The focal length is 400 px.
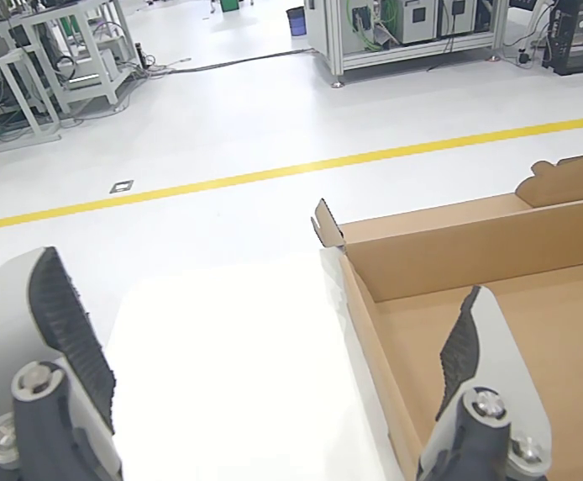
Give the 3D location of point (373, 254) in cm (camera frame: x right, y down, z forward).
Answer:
(7.9, 1.4, 39.5)

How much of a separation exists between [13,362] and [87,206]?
2.335 metres

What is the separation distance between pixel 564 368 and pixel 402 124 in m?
2.242

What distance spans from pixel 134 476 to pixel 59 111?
414.9 cm

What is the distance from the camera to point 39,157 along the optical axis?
287.1cm

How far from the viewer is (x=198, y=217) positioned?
190.9 centimetres

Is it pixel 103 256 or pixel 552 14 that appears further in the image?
pixel 552 14

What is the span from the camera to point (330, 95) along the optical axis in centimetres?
290.6

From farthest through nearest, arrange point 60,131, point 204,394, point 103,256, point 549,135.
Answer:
1. point 60,131
2. point 549,135
3. point 103,256
4. point 204,394

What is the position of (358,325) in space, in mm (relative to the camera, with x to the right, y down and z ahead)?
(53, 67, 319)

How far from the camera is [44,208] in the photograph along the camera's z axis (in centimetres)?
222.5

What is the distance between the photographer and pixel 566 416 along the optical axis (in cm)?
29.0

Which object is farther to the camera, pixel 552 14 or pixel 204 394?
pixel 552 14

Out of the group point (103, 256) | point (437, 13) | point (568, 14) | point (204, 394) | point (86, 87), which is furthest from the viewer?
point (86, 87)

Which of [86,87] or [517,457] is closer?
[517,457]

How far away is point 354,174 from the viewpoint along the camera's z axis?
6.611ft

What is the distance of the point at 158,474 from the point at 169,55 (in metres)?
5.095

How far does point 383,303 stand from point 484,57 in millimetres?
3267

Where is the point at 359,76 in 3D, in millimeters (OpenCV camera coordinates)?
(508, -1215, 3106)

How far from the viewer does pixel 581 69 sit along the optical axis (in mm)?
2664

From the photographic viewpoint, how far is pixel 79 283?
163.8 cm

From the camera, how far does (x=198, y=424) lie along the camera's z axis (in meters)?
0.324

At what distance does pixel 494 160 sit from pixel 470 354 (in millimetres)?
2097
